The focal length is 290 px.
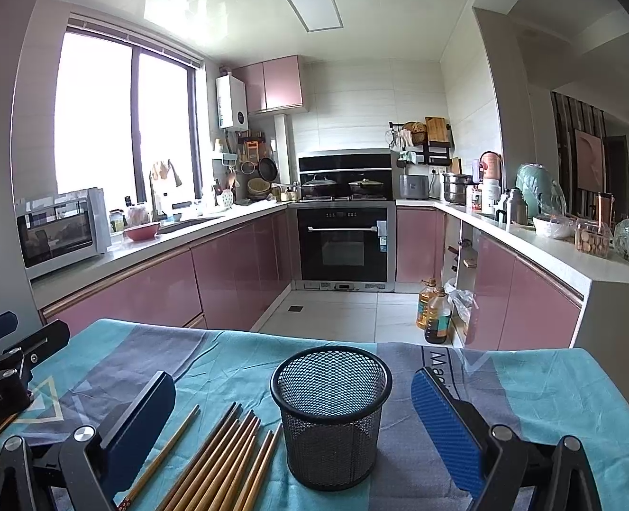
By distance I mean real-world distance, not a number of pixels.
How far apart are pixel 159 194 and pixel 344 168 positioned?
5.500 feet

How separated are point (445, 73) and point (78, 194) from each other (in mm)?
2972

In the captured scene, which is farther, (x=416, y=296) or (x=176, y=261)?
(x=416, y=296)

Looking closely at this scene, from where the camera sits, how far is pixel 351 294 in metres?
2.436

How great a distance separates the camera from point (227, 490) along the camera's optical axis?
0.563ft

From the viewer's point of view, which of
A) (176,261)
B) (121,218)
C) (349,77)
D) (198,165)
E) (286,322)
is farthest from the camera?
(349,77)

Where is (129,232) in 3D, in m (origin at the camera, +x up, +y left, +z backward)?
(0.119, 0.781, -1.061)

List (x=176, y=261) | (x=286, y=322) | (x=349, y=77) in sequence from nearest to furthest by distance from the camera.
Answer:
(x=176, y=261) < (x=286, y=322) < (x=349, y=77)

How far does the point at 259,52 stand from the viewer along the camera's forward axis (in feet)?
7.133

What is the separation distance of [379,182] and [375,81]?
3.526 ft

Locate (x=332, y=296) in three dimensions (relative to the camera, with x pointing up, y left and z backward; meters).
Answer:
(-0.343, -0.149, -2.432)

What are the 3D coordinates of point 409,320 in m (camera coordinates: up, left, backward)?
(-0.441, -0.676, -1.946)

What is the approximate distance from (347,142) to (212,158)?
50.35 inches

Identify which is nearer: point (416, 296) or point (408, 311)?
point (408, 311)

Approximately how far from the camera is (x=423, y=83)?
2.381 meters

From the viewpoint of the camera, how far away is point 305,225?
243.3 cm

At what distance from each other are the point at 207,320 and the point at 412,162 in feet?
7.470

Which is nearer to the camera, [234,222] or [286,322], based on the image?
[234,222]

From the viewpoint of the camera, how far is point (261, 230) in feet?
6.484

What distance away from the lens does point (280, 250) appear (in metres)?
2.333

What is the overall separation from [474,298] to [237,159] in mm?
2254

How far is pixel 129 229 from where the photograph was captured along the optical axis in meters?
1.060

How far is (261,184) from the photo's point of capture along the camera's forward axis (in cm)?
276.1
